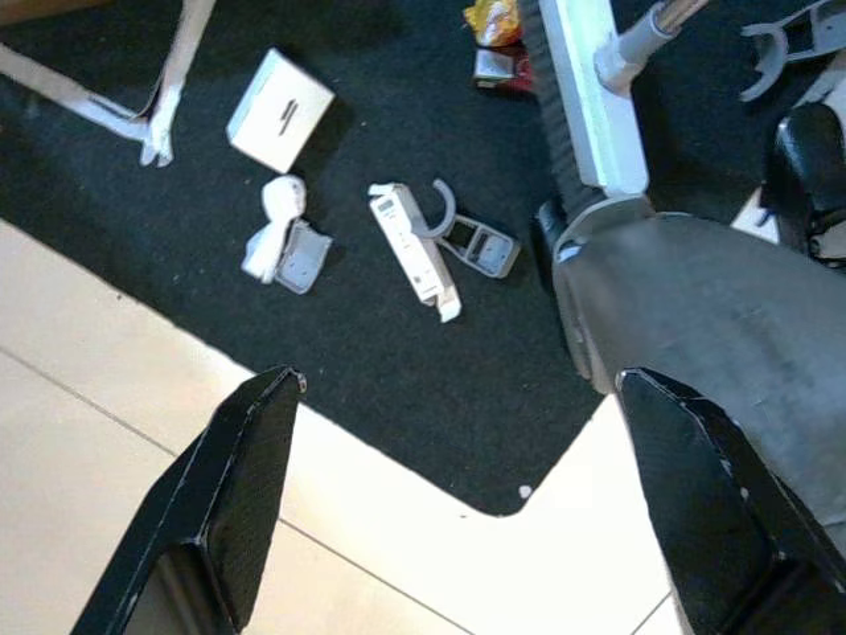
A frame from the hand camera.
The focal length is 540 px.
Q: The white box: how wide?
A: Approximately 7.9 centimetres
